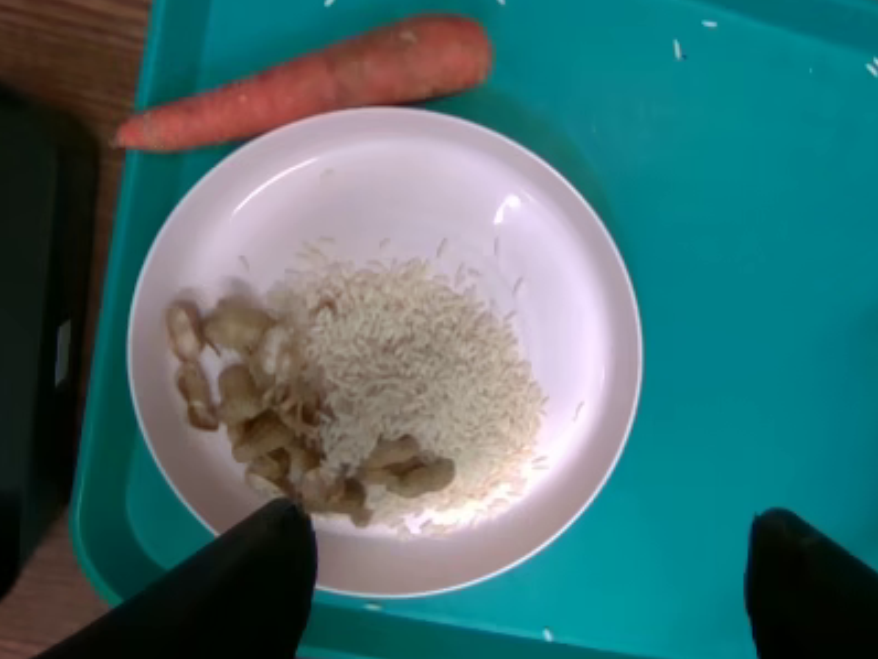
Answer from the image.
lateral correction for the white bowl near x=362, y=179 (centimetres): 6.2 to the left
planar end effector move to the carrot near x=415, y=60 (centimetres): 3.9 to the left and 3.4 up
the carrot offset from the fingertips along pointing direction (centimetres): 17.5
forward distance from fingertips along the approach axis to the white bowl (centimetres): 18.1
